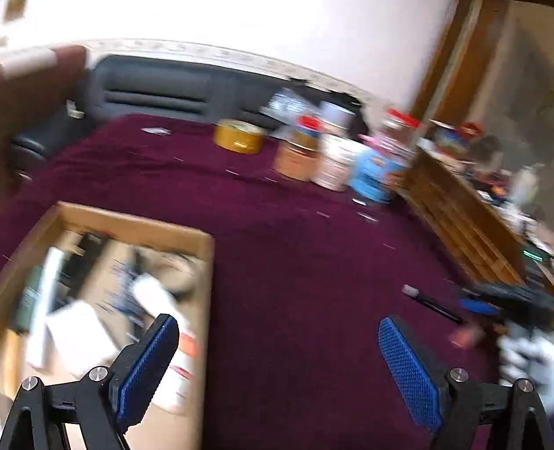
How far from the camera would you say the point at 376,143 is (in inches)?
21.64

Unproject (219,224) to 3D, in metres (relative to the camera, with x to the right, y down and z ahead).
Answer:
(-0.084, -0.001, 0.390)

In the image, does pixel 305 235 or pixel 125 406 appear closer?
pixel 125 406

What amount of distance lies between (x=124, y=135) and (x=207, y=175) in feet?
0.82

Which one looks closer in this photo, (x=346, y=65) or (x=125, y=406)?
(x=125, y=406)

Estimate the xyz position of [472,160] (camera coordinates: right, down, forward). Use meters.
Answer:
(1.094, -0.384, 1.207)

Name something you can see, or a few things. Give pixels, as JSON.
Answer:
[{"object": "cardboard tray", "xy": [204, 298]}]

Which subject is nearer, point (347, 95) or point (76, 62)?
point (76, 62)

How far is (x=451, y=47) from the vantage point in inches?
47.75

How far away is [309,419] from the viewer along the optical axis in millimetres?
201

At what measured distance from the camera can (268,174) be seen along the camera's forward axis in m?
0.57

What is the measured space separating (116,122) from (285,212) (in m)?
0.50

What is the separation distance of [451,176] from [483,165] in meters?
0.28

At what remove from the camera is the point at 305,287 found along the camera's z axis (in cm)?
34.1

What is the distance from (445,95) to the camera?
123.4 cm

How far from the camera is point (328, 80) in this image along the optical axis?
160.4 centimetres

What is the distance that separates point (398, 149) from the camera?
531 mm

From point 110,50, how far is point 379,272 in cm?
192.9
